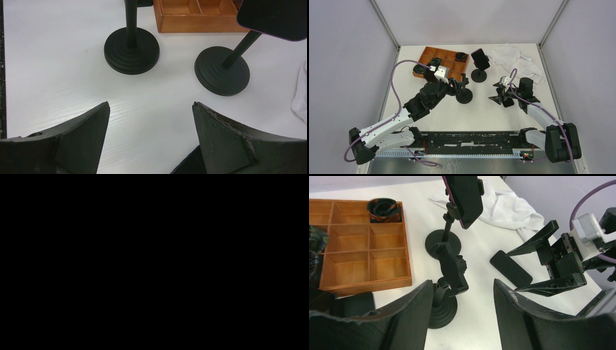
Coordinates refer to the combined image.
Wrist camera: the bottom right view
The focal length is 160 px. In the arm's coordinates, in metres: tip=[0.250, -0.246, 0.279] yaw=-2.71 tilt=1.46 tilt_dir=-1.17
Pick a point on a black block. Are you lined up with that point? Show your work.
Black block: at (358, 303)
Spot straight below the gripper: (435, 331)
Error right in the image ≈ -0.177 m
Error up in the image ≈ 0.050 m
Image right, in the arm's axes = (cos(yaw), sin(yaw)) = (cos(-2.71), sin(-2.71)) = (-0.908, -0.418)
Image up, in the arm's axes = (-sin(yaw), cos(yaw)) = (0.418, -0.908)
Move = error right * image right + error up * image up = -0.177 * (-0.908, -0.418) + 0.050 * (0.418, -0.908) = (0.182, 0.029) m
New position = tip + move = (0.250, -0.246) + (0.182, 0.029) = (0.432, -0.217) m
Length of the move = sqrt(0.182^2 + 0.029^2) = 0.184 m
Lined up (within 0.02 m)? 0.184 >= 0.02, so no
